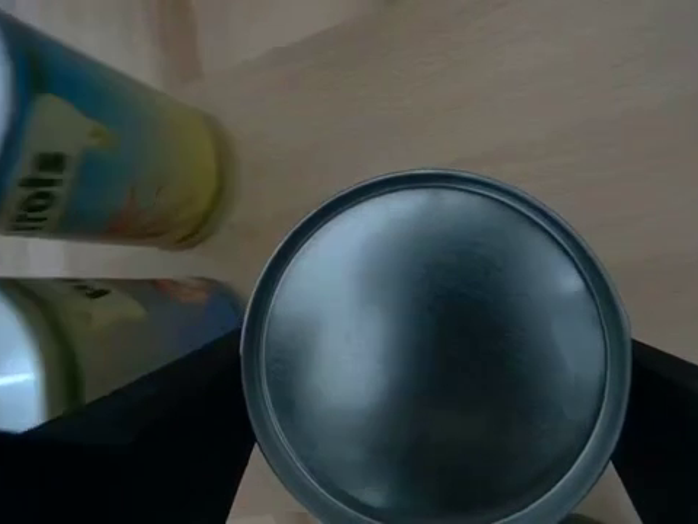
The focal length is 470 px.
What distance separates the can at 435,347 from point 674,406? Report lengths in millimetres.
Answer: 40 millimeters
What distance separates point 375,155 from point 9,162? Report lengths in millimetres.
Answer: 117 millimeters
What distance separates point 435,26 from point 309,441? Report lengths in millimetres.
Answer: 166 millimeters
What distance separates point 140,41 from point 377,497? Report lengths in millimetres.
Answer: 294 millimeters
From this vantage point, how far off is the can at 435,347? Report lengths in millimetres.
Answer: 82 millimeters
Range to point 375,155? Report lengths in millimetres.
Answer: 190 millimeters
